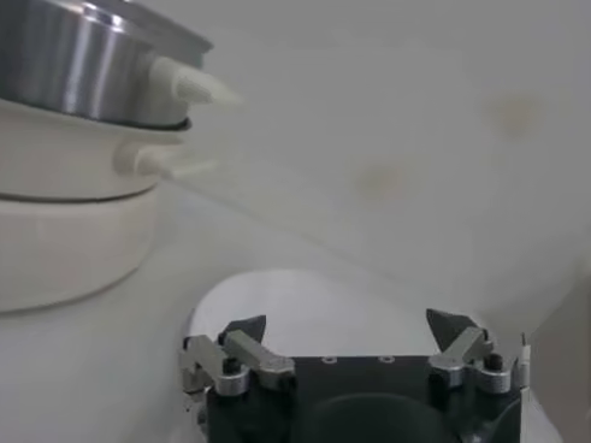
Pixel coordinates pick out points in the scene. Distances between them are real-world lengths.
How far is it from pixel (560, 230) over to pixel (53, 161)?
approx. 683 mm
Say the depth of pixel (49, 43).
approx. 224 mm
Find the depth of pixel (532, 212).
approx. 613 mm
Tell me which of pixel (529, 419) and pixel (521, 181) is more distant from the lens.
pixel (521, 181)
